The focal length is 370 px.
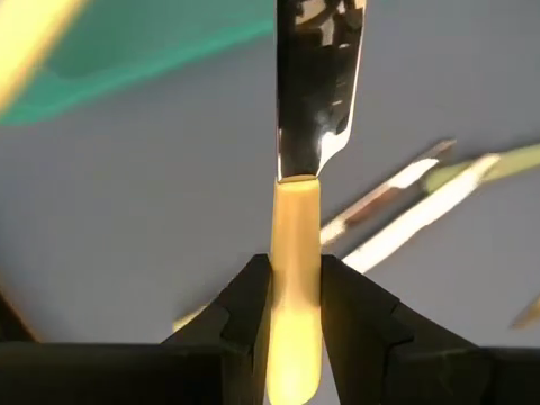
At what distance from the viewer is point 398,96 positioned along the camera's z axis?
0.22 m

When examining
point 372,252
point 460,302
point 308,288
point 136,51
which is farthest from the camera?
point 460,302

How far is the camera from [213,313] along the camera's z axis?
6.8cm

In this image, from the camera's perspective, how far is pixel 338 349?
83 mm

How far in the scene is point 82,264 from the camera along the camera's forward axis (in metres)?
0.23

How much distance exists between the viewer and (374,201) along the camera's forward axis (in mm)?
246

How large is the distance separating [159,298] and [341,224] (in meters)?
0.14

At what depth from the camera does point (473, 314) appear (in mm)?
313

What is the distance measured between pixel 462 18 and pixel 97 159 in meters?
0.23

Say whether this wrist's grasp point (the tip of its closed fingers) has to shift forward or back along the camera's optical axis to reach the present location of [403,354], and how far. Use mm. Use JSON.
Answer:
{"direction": "back", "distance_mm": 54}

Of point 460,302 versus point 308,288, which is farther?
point 460,302

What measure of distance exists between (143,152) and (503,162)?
240 mm

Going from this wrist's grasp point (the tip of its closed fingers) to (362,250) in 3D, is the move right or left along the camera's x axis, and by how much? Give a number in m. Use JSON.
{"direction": "right", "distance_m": 0.058}

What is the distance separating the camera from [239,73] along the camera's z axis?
20.1cm

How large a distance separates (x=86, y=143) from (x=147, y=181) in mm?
39

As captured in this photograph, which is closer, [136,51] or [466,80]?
[136,51]

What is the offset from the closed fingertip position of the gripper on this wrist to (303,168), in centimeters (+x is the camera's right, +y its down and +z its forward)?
(0.1, -2.9, -1.8)

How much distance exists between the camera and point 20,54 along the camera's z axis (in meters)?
0.12

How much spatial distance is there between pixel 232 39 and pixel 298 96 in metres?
0.13

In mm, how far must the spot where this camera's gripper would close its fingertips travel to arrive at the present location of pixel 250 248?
139

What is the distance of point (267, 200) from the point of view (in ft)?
0.77

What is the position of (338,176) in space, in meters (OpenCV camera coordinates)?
(0.044, -0.017, 0.237)

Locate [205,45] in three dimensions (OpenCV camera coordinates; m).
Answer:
(-0.034, -0.083, 0.192)

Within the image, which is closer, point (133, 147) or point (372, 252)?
point (133, 147)

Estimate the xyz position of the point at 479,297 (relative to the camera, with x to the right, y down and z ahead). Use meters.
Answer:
(0.174, 0.079, 0.306)

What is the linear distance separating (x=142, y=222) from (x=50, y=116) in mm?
77

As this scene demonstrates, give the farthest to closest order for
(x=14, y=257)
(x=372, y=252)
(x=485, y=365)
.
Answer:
(x=372, y=252) → (x=14, y=257) → (x=485, y=365)
